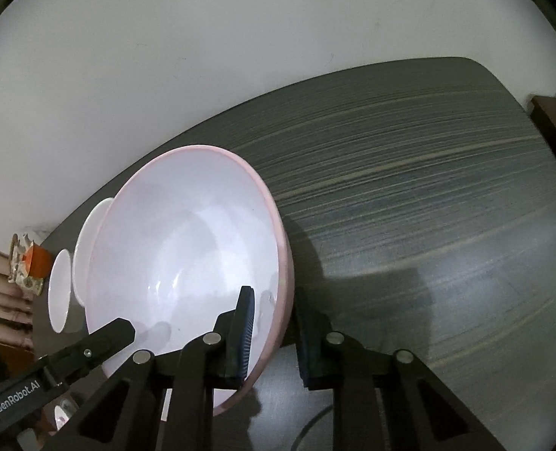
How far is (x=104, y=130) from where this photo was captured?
237mm

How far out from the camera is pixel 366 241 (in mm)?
159

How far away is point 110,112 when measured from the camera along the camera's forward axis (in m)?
0.218

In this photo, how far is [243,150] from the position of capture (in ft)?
0.761

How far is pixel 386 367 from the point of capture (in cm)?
6.2

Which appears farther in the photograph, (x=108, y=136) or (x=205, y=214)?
(x=108, y=136)

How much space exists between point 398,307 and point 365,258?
4.2 centimetres

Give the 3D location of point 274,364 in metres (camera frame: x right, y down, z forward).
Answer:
(-0.002, 0.100, 0.147)

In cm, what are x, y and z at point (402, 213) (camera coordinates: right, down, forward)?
(9.3, -1.0, 15.6)

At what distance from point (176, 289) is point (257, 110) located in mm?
212

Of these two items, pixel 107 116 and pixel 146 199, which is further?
pixel 107 116

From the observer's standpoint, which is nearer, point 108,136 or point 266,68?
point 266,68

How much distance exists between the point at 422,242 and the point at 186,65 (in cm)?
28.2

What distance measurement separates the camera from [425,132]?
0.171 m

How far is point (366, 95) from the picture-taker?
0.682ft

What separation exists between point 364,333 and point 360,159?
0.136 m

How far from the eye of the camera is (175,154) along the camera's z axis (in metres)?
0.129
